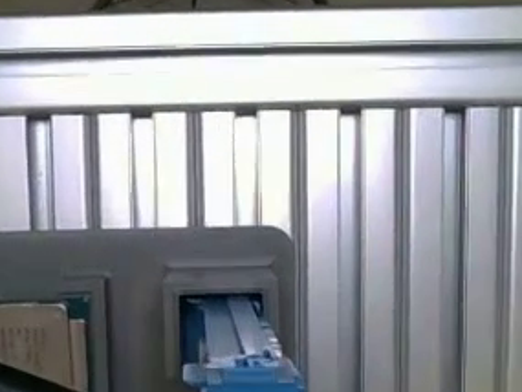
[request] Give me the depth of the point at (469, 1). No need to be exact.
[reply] Approximately 120 centimetres
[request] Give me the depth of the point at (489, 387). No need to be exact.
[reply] Approximately 29 centimetres
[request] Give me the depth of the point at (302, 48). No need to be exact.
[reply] Approximately 29 centimetres
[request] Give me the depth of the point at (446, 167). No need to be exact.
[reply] Approximately 29 centimetres
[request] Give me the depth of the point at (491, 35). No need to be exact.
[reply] Approximately 29 centimetres
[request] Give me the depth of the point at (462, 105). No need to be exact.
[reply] Approximately 29 centimetres
